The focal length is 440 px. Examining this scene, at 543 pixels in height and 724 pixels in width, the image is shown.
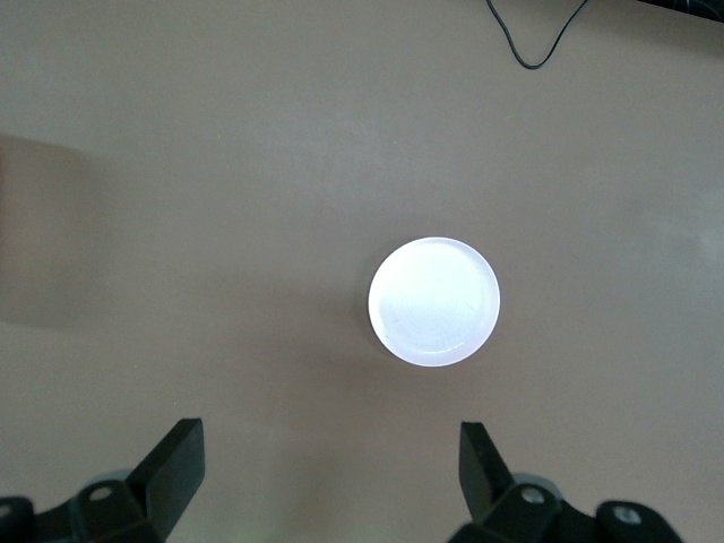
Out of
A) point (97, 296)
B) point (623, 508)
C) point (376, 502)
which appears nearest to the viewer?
point (623, 508)

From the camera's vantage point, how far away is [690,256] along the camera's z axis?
628 mm

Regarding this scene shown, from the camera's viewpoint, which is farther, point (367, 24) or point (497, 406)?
point (497, 406)

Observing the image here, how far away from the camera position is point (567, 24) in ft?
1.909

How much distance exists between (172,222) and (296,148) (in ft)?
0.664

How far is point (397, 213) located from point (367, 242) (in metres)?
0.059

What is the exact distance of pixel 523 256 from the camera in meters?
0.624

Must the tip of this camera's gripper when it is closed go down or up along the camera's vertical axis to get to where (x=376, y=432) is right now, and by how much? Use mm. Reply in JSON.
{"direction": "down", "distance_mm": 180}

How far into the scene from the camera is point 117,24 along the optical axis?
22.60 inches

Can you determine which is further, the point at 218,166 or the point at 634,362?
the point at 634,362

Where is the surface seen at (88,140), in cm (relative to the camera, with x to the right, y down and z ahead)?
(-37.8, -18.1, 59.4)

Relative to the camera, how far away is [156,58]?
1.904 feet

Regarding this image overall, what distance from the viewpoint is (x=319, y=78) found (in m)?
0.588

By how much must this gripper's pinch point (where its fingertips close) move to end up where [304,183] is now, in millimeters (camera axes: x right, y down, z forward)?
(-72, -184, 442)

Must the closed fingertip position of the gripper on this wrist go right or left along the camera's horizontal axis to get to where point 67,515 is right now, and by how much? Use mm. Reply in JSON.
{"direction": "left", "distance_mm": 60}

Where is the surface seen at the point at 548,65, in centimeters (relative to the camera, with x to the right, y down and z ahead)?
(24.9, -28.3, 59.0)

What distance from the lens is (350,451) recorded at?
2.167 ft

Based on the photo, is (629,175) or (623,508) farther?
(629,175)

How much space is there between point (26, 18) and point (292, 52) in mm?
349

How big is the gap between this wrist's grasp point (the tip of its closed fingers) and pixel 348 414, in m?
0.512

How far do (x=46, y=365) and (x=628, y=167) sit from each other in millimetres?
883

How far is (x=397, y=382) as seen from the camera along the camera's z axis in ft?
2.123

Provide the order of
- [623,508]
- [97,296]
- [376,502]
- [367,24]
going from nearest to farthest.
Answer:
[623,508]
[367,24]
[97,296]
[376,502]

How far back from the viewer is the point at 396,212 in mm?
613

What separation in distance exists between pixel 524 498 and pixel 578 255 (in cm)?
59.3

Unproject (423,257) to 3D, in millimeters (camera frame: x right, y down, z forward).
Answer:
(82, -22, 613)

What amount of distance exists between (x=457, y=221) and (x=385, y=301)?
0.152 m
